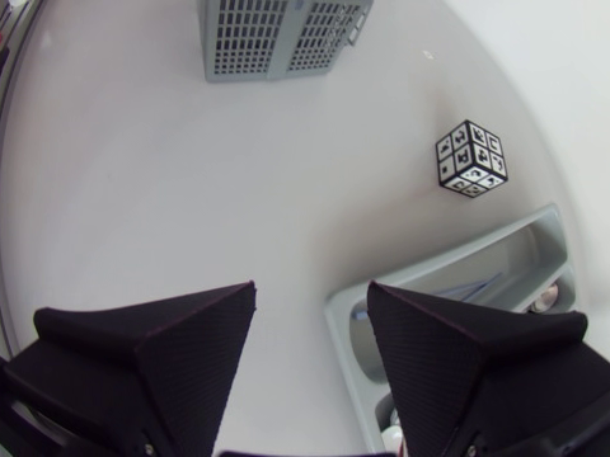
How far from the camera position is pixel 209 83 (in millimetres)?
258

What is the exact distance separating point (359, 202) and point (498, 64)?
0.57 meters

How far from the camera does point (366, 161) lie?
0.926 feet

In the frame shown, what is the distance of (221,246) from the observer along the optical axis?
22.3 cm

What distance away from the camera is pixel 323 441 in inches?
7.87

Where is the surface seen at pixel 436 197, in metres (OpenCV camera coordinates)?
(0.146, -0.034, 0.297)

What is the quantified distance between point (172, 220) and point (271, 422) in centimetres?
18.3

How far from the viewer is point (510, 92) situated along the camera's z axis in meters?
0.45

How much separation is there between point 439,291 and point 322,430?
0.17m

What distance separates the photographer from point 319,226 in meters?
0.25

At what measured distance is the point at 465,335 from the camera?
0.160ft

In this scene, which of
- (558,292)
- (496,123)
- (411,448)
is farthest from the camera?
(496,123)

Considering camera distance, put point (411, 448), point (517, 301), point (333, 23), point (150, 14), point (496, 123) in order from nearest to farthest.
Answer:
point (411, 448) < point (333, 23) < point (517, 301) < point (150, 14) < point (496, 123)

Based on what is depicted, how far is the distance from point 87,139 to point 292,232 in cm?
22.0

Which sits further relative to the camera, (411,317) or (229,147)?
(229,147)

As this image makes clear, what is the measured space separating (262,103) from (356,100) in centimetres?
10.9

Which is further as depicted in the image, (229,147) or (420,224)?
(420,224)

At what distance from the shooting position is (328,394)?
0.700 ft

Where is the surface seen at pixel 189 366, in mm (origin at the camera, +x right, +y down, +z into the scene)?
(-29, 34, 62)

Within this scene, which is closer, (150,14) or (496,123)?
(150,14)

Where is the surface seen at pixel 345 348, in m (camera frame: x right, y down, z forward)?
(0.028, 0.087, 0.196)

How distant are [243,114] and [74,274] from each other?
214 mm

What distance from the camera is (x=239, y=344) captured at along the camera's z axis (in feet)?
0.33
